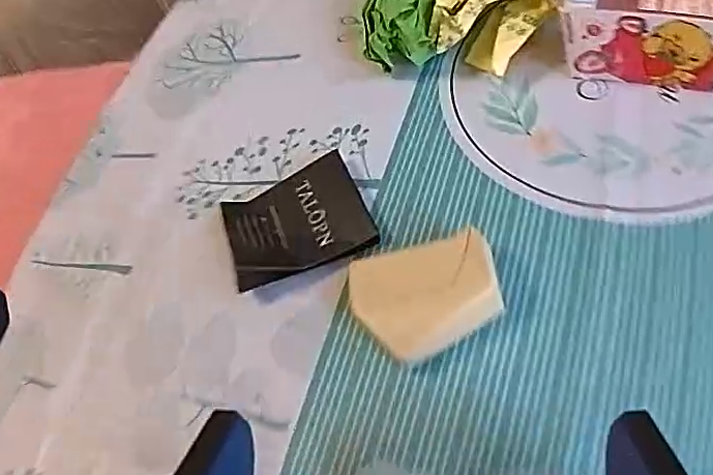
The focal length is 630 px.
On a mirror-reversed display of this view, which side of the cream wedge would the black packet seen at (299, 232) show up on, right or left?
Right

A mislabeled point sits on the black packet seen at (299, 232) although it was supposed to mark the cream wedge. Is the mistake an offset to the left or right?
Left

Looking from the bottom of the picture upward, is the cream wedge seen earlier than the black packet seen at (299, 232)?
Yes

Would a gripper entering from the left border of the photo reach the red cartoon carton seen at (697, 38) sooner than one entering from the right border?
No

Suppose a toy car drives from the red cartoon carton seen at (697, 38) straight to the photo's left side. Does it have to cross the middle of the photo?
Yes

